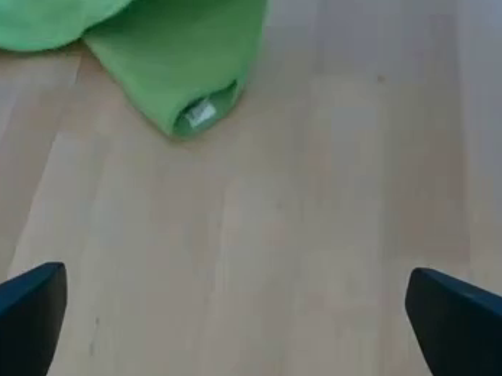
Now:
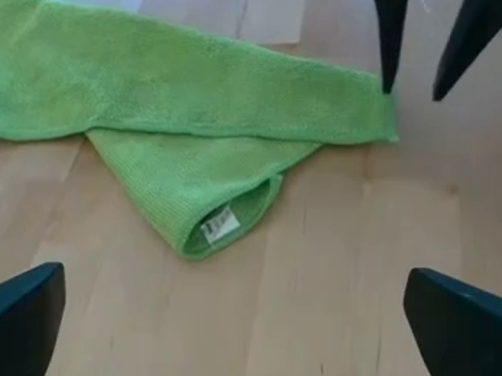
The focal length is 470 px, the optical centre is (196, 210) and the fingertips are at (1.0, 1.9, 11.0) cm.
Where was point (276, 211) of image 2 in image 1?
[244, 97]
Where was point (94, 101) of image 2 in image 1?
[91, 13]
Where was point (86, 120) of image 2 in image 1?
[84, 30]
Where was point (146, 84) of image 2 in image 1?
out of view
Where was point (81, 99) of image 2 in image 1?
[79, 11]
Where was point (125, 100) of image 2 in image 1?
[117, 10]
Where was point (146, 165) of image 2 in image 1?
[139, 68]
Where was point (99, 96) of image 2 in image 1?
[94, 7]
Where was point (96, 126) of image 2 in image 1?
[94, 36]
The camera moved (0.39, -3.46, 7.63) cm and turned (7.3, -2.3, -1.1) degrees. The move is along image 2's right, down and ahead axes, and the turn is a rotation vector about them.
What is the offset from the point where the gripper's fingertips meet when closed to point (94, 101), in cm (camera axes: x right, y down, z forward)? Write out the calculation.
Match in image 1: (91, 13)
Lens distortion: small
Without the rotation = (91, 13) rotated by (-7.3, 2.3, 1.1) degrees = (118, 80)
Shift in x = 118 − 94 = 24 px
Pixels from centre = 118 − 196 = -78 px
Depth = (focal length × move right − pixels from centre × move ahead) ÷ shift = (470 × 0.39 − (-78) × 7.63) ÷ 24 = (183.3 − (-595.14)) ÷ 24 = 778.44 ÷ 24 = 32.4 cm
Right of the camera = (x − centre x) × depth ÷ focal length = (94 − 196) × 32.4 ÷ 470 = -7.0 cm
Down from the camera = (y − centre y) × depth ÷ focal length = (101 − 210) × 32.4 ÷ 470 = -7.5 cm
Offset = (right, down, depth) − fingertips = (-7.0, -7.5, 32.4) − (1.0, 1.9, 11.0) = (-8.0, -9.4, 21.4) cm
If I closed now, would that point be between the fingertips? no
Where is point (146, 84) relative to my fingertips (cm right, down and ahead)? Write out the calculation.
Match in image 1: out of view, so can't triangulate
Depth ≈ 33.5 cm
Right of the camera = (x − centre x) × depth ÷ focal length = (146 − 196) × 33.5 ÷ 470 = -3.6 cm
Down from the camera = (y − centre y) × depth ÷ focal length = (84 − 210) × 33.5 ÷ 470 = -9.0 cm
Offset = (right, down, depth) − fingertips = (-3.6, -9.0, 33.5) − (1.0, 1.9, 11.0) = (-4.6, -10.9, 22.5) cm
If I closed now, would that point be between the fingertips? no
